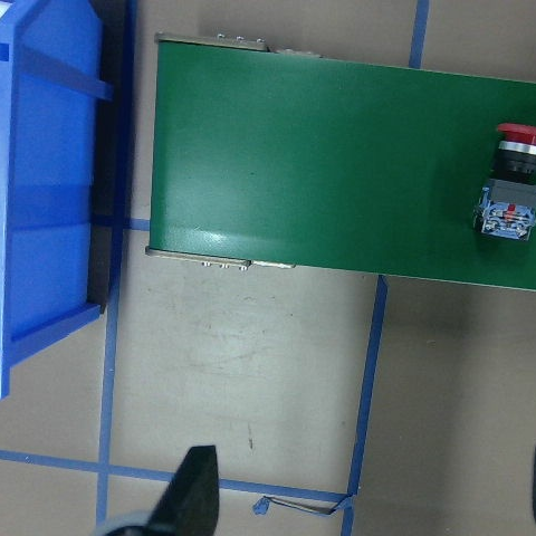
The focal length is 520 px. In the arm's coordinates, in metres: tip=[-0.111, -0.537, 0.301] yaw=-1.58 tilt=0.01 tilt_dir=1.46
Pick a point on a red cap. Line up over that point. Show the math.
Red cap: pixel (517, 133)
Spot straight below the gripper: (358, 295)
Gap right in the image ≈ 0.111 m
Gap up in the image ≈ 0.127 m
Image right, in the arm's axes = (cos(yaw), sin(yaw)) = (cos(-1.58), sin(-1.58)) = (-0.009, -1.000)
Image up, in the arm's axes = (-sin(yaw), cos(yaw)) = (1.000, -0.009)
Move = gap right · image right + gap up · image up = 0.111 · (-0.009, -1.000) + 0.127 · (1.000, -0.009) = (0.126, -0.112) m
Goal = tip + move = (-0.111, -0.537) + (0.126, -0.112) = (0.015, -0.649) m
Distance to move = √(0.126² + (-0.112)²) = 0.169 m
Lined up before moving (within 0.02 m)? 0.169 ≥ 0.02, so no
